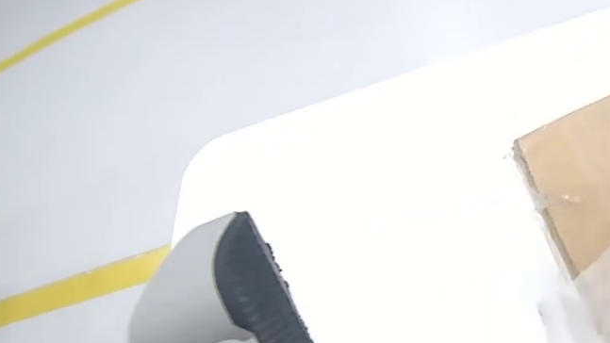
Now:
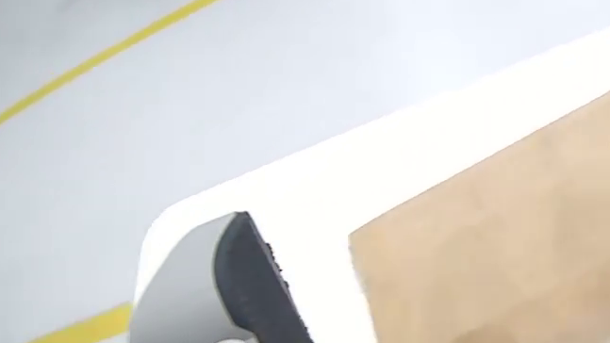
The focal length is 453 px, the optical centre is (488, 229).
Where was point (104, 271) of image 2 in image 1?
[114, 223]
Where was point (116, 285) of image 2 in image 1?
[128, 236]
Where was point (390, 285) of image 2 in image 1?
[575, 197]
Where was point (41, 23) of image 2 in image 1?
out of view
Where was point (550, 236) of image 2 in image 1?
out of view
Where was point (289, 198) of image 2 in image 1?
[357, 134]
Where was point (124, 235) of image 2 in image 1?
[137, 186]
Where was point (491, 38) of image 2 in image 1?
[533, 7]
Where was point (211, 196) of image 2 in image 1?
[264, 130]
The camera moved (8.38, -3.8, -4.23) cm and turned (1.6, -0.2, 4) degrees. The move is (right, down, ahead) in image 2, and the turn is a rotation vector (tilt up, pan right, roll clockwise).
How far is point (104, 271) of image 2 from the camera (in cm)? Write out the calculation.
Same point in image 1: (114, 223)
Lens distortion: too large to triangulate
Depth ≈ 141.3 cm
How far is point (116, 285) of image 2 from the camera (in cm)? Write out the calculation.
Same point in image 1: (128, 236)
Lens distortion: too large to triangulate
Depth ≈ 137.3 cm
